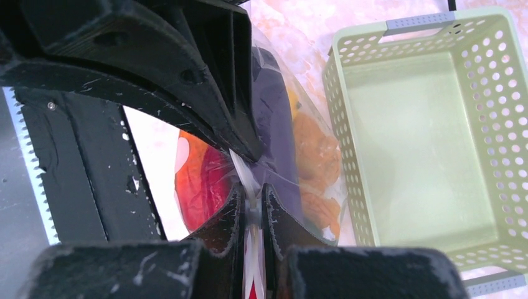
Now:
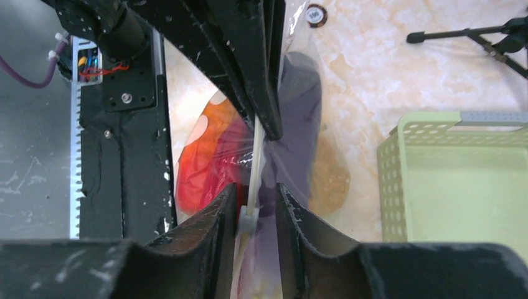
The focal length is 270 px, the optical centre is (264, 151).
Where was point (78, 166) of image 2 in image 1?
[29, 143]
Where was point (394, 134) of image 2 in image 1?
[331, 55]
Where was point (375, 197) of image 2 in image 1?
[326, 118]
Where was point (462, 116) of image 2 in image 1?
[387, 25]
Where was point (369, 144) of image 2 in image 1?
[314, 70]
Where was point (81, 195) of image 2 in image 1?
[41, 172]
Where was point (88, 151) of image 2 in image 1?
[35, 127]
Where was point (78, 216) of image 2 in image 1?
[43, 192]
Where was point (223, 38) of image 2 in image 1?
moved
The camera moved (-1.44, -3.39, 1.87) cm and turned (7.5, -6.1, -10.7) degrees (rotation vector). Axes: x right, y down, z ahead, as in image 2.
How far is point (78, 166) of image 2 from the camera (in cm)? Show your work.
Match in image 1: (29, 143)
Lens distortion: small
Without the rotation = (29, 143) rotated by (-7.5, 6.1, 10.7) degrees = (78, 140)
Disparity in y = 140 - 166 = -26 px
Pixels from centre = 140 - 151 = -11 px
Depth = (focal length * move down - pixels from centre * move ahead) / disparity = (270 * (-3.39) - (-11) * 1.87) / (-26) = (-915.3 - (-20.57)) / (-26) = -894.73 / (-26) = 34.4 cm
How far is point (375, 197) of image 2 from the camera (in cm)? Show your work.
Match in image 1: (326, 118)
Lens distortion: small
Without the rotation = (326, 118) rotated by (-7.5, 6.1, 10.7) degrees = (359, 168)
Disparity in y = 168 - 197 = -29 px
Pixels from centre = 168 - 151 = 17 px
Depth = (focal length * move down - pixels from centre * move ahead) / disparity = (270 * (-3.39) - 17 * 1.87) / (-29) = (-915.3 - 31.79) / (-29) = -947.09 / (-29) = 32.7 cm
